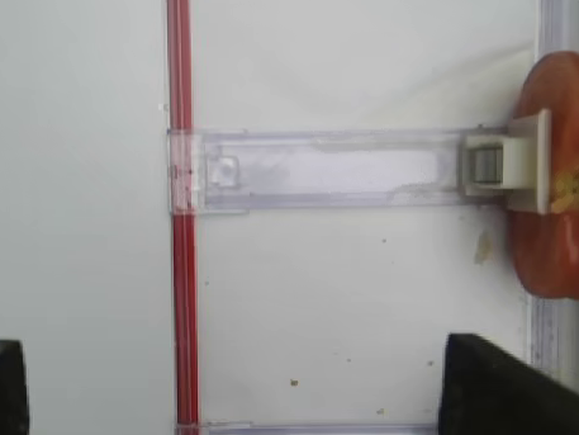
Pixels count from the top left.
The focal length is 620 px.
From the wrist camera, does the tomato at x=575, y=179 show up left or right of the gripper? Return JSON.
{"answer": "right"}

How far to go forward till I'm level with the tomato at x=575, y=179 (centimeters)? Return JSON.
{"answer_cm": 11.5}

